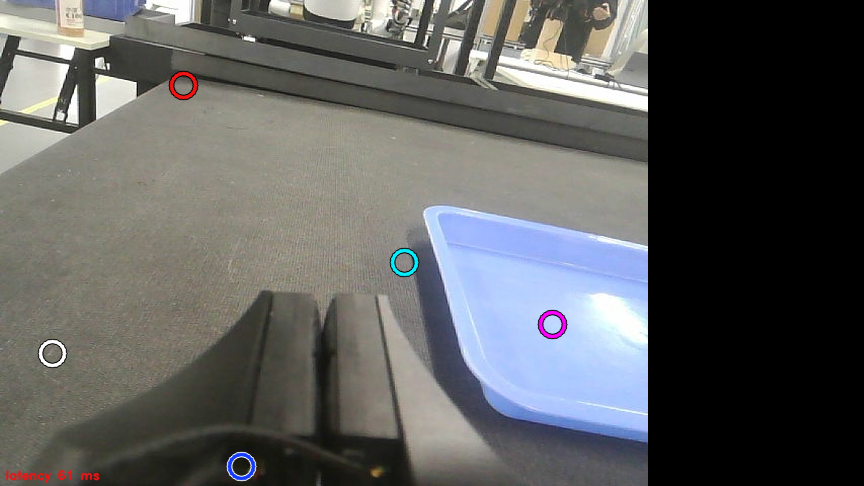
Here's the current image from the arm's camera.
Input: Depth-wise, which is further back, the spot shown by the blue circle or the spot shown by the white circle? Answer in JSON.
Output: {"answer": "spot shown by the white circle"}
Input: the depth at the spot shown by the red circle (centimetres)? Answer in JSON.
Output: {"answer_cm": 90.8}
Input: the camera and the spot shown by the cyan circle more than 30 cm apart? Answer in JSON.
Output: {"answer": true}
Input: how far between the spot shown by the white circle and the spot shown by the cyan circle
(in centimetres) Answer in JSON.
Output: {"answer_cm": 28.2}
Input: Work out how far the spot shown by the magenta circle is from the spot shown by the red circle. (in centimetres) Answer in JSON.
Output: {"answer_cm": 73.6}
